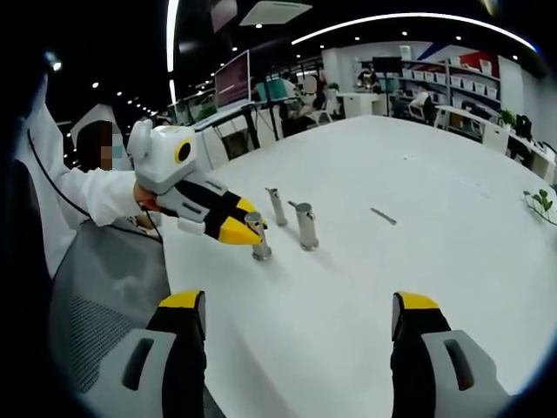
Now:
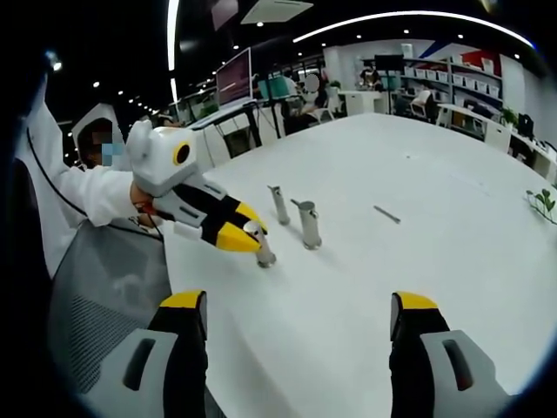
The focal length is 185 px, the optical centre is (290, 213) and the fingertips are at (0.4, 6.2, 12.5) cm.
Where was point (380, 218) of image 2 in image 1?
[377, 220]
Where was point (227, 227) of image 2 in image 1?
[229, 222]
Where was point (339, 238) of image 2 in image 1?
[336, 240]
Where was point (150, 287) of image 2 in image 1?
[149, 288]
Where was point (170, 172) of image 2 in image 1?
[171, 170]
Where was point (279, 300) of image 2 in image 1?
[278, 298]
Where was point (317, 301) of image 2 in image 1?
[313, 301]
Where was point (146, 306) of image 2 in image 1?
[145, 305]
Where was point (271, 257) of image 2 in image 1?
[267, 250]
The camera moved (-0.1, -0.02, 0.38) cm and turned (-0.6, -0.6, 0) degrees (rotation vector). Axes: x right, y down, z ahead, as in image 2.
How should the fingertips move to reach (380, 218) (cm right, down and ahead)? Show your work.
Same point in image 1: (377, 220)
Lens distortion: small
Without the rotation = (377, 220) rotated by (0.6, 0.6, 0) degrees = (379, 218)
Shift in x = 379 - 380 = -1 px, too small to triangulate
Estimated depth ≈ 25.9 cm
Right of the camera ≈ 13.9 cm
Down from the camera ≈ 0.8 cm
From the fingertips = (right, down, depth) - fingertips = (13.9, 0.8, 25.9) - (0.4, 6.2, 12.5) = (13.5, -5.4, 13.4) cm
Between the fingers? no
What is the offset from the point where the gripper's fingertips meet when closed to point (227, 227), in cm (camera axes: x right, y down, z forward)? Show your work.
Same point in image 1: (229, 222)
Lens distortion: small
Without the rotation = (229, 222) rotated by (0.6, 0.6, 0) degrees = (231, 220)
Shift in y = 220 - 227 = -7 px, too small to triangulate
Estimated depth ≈ 18.7 cm
Right of the camera ≈ -6.6 cm
Down from the camera ≈ 1.5 cm
From the fingertips = (right, down, depth) - fingertips = (-6.6, 1.5, 18.7) - (0.4, 6.2, 12.5) = (-7.0, -4.7, 6.2) cm
Between the fingers? no
